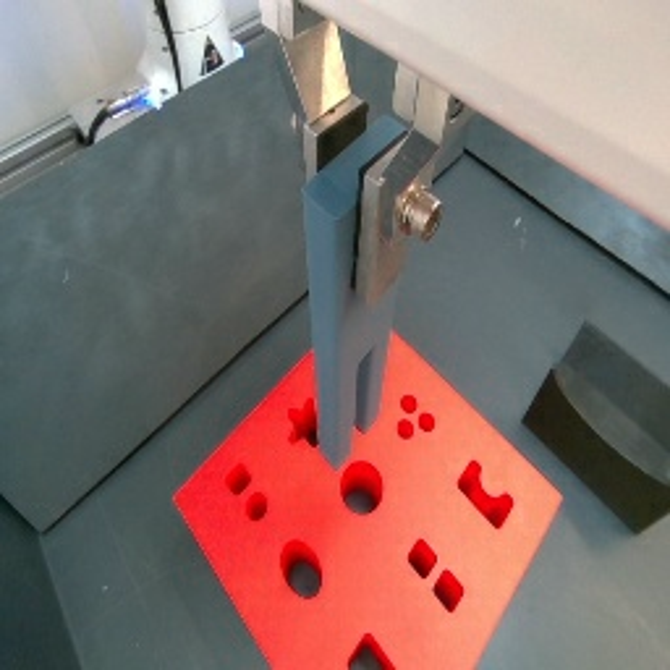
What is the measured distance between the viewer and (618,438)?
39.8cm

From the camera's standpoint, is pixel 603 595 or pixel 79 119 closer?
pixel 603 595

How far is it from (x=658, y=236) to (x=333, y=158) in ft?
1.721

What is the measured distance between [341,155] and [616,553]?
15.18 inches

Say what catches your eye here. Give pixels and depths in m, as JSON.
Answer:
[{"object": "curved notch", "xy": [616, 414], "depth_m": 0.410}, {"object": "dark worktop", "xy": [105, 289], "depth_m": 0.354}]

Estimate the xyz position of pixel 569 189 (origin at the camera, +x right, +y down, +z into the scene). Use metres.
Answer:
(0.319, -0.146, 0.535)

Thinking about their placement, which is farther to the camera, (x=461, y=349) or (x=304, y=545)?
(x=461, y=349)

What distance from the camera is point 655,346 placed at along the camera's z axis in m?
0.450

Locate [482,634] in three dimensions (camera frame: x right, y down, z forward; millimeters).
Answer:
(111, 159, 290)

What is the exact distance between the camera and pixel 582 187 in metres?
0.527

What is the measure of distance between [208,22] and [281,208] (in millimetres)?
213

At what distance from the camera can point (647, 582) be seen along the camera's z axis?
0.346m

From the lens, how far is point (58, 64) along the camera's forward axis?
0.573m

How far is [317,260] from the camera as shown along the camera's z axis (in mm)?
139

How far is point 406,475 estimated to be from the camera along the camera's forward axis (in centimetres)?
34.5

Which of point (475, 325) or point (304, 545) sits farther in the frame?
point (475, 325)

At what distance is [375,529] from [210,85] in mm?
313

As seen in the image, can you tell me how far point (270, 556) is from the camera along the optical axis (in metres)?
0.318
